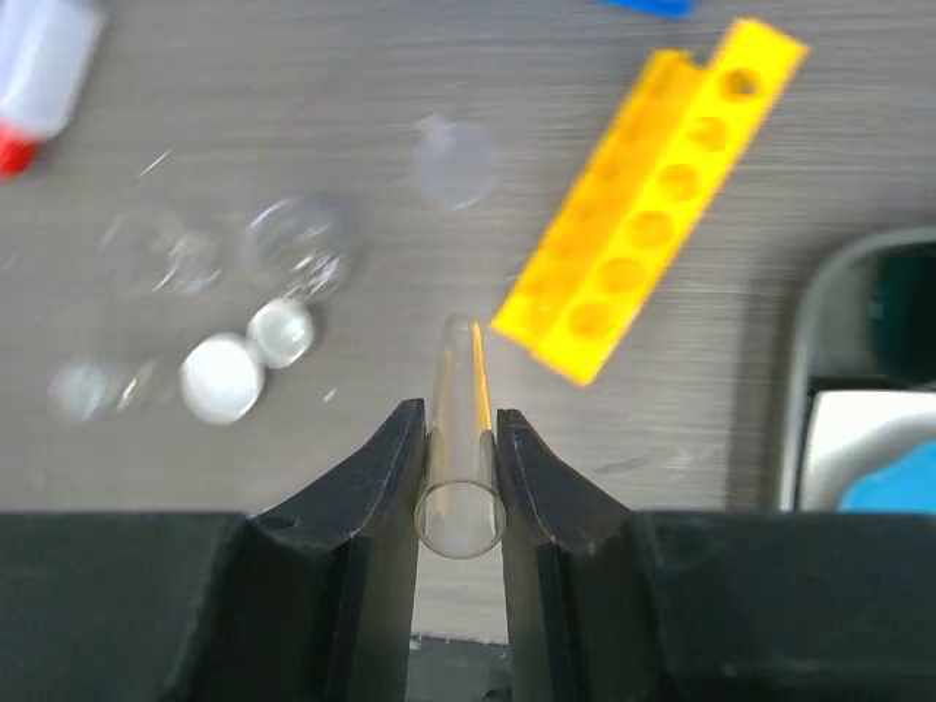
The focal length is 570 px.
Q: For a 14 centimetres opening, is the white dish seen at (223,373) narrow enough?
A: Yes.
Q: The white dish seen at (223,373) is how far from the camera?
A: Estimated at 45.3 centimetres.
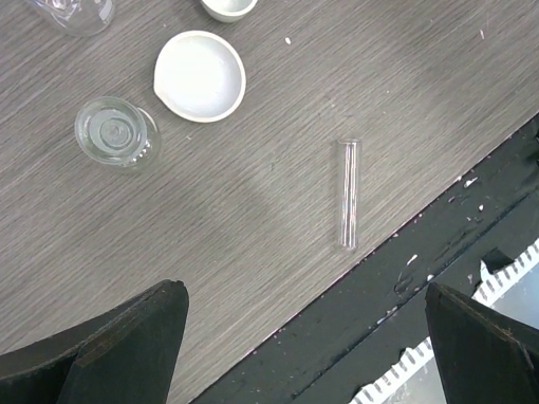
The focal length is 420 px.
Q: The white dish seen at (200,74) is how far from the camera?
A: Estimated at 31.1 centimetres.
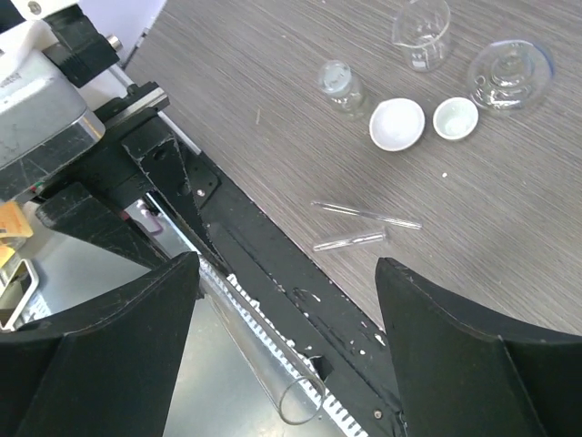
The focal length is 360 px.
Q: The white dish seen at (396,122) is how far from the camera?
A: Estimated at 43.3 centimetres.
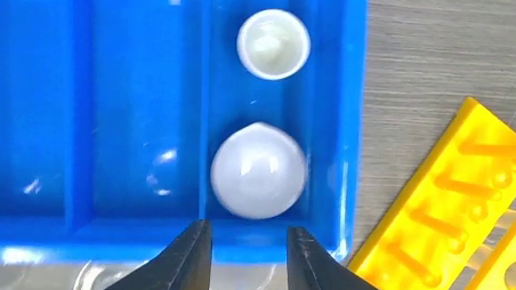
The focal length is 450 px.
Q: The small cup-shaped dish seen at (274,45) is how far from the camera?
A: Estimated at 30.0 centimetres.
